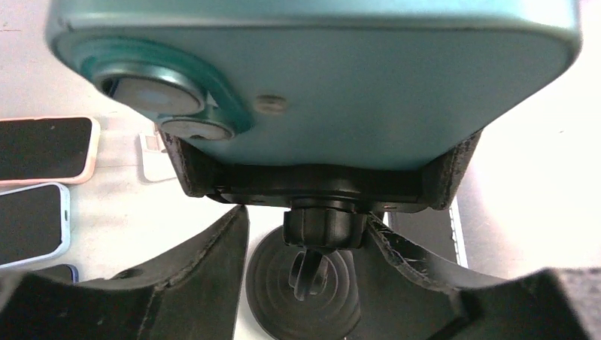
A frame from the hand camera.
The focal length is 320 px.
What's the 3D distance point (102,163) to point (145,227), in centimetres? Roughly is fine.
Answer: 9
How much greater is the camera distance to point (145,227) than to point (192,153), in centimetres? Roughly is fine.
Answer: 22
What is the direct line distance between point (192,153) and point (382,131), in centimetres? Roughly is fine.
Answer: 6
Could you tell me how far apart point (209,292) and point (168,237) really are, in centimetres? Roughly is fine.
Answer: 25
